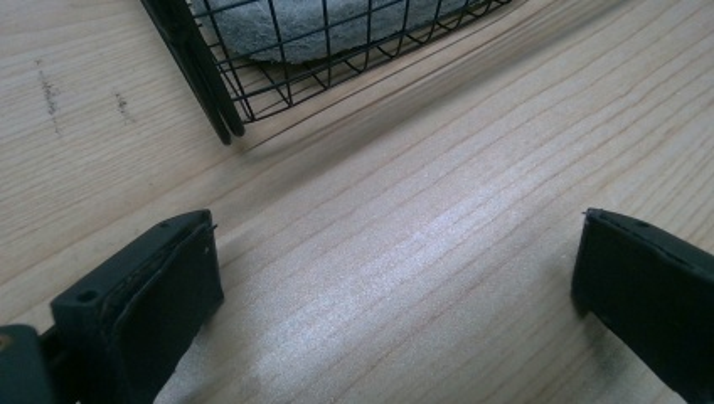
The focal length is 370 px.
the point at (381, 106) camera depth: 12.7 cm
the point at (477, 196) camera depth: 11.1 cm
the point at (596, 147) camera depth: 11.9 cm
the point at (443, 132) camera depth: 12.2 cm
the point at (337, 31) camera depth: 12.2 cm
